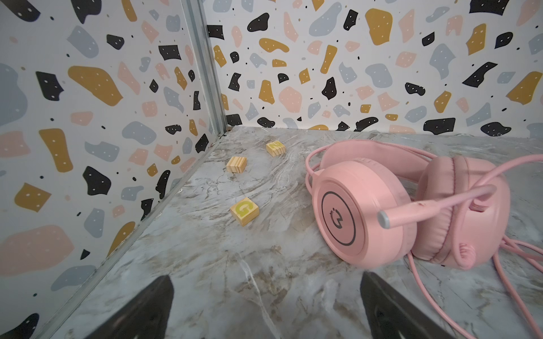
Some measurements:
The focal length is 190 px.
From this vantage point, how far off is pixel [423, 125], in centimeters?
43 centimeters

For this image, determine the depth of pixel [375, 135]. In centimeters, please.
41 centimeters

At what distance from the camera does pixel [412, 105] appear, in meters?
0.41 meters

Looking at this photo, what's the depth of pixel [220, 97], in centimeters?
50 centimeters

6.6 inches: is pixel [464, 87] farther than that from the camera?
yes

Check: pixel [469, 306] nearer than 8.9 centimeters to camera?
no

